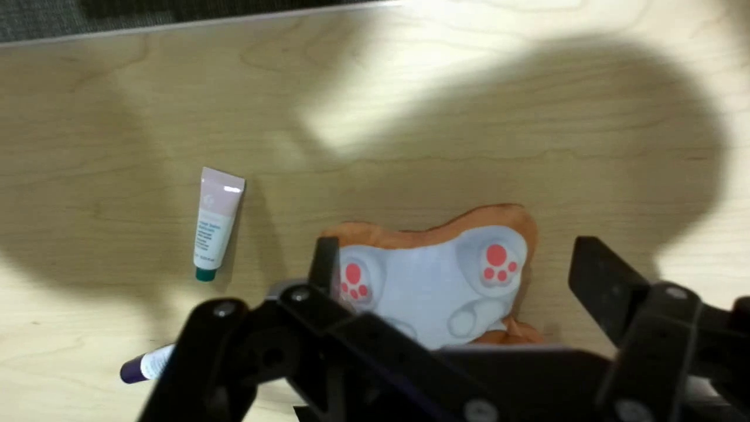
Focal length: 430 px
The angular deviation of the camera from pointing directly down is 25 deg.
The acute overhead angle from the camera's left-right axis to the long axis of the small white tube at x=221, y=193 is 81 deg.
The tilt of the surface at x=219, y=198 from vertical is 73 deg.
